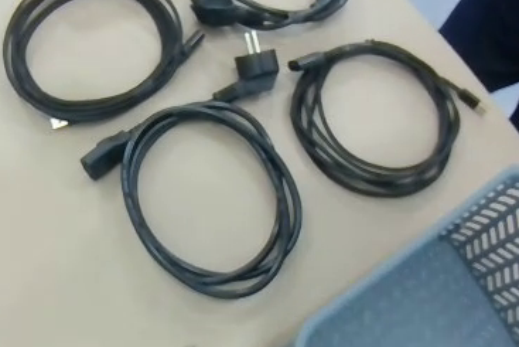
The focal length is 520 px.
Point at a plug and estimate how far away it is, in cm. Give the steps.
Position in the image: (258, 67)
Endpoints: (236, 66), (274, 85)
Span in the image = sqrt((274 - 236)^2 + (85 - 66)^2) = 42 px
Physical span ≈ 3.7 cm
Depth = focal length * physical span / span in the image = 520 * 3.7 / 42 = 45.8 cm
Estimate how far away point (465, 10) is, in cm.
80.0
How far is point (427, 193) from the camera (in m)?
0.431
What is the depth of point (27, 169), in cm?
41.5
